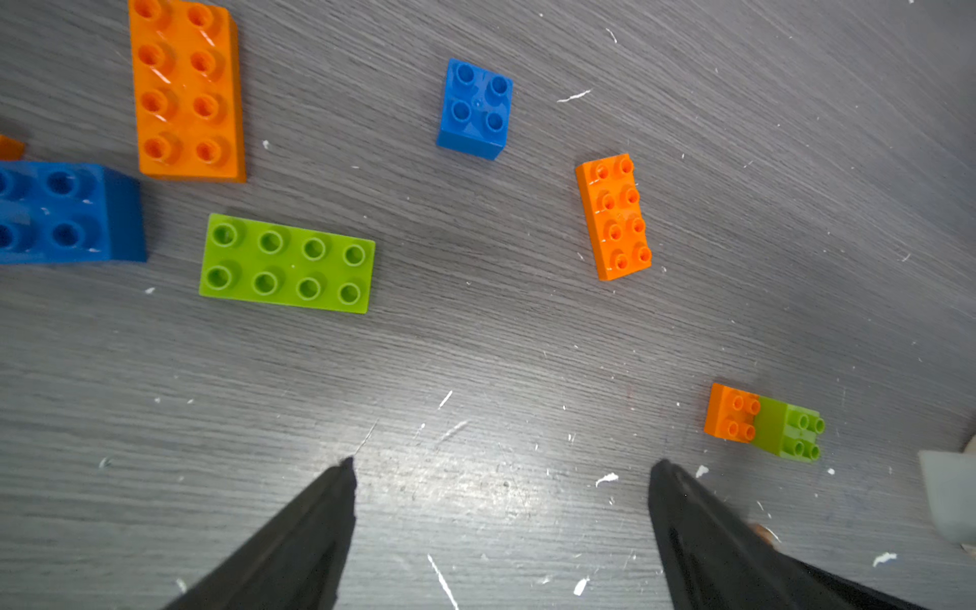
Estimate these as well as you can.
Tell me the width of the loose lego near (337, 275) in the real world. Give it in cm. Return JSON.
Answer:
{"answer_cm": 3.1}
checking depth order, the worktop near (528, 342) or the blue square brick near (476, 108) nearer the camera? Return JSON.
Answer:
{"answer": "blue square brick"}
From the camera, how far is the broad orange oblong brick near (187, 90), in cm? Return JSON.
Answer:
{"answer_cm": 13.2}
